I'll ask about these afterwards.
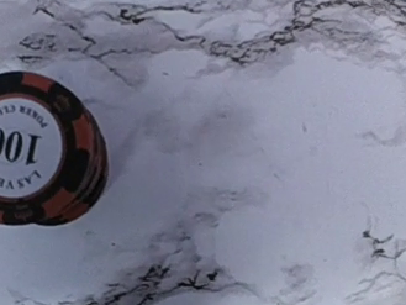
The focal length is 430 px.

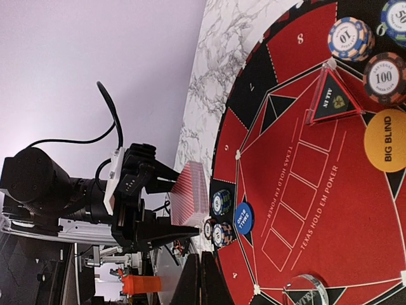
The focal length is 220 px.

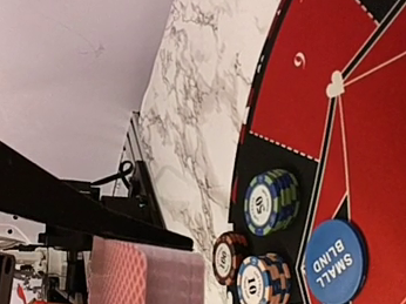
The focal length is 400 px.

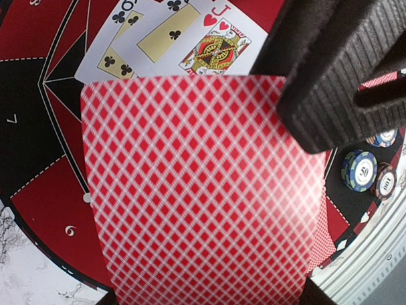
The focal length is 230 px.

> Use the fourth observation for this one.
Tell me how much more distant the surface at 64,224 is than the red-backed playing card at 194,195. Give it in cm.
around 12.4 cm
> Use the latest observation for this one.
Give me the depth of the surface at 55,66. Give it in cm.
around 15.7 cm
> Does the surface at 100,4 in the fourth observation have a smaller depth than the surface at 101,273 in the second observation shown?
yes
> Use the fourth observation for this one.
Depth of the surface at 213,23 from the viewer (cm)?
around 16.5 cm
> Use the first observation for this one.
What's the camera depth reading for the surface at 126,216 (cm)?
around 14.9 cm
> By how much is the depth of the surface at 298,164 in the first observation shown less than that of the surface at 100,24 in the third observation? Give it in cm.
42.9 cm
